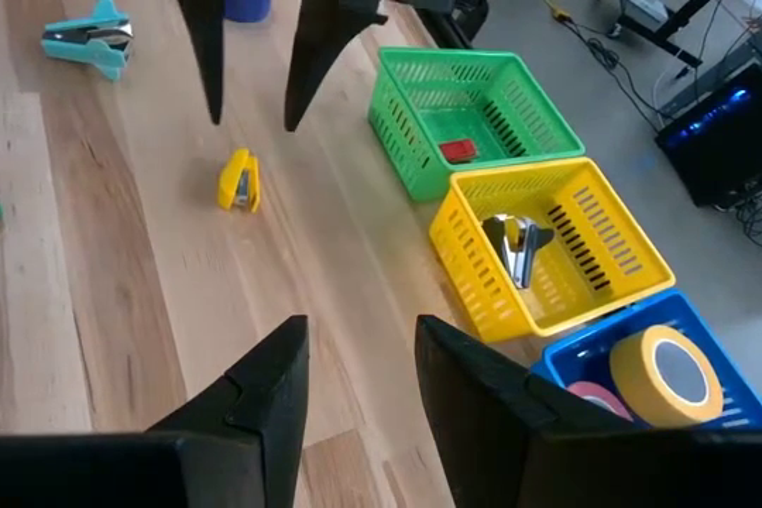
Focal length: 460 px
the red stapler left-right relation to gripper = right
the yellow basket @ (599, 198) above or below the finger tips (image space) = above
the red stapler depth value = 35.9 cm
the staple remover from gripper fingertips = 25.8 cm
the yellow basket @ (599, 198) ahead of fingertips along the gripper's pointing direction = 25.0 cm
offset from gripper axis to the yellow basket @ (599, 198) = 20.2 cm to the right, 2.7 cm down
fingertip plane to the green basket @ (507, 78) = 33.8 cm
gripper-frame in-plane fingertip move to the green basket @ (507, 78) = 15.1 cm to the right, 6.0 cm up
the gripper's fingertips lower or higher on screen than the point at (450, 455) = higher
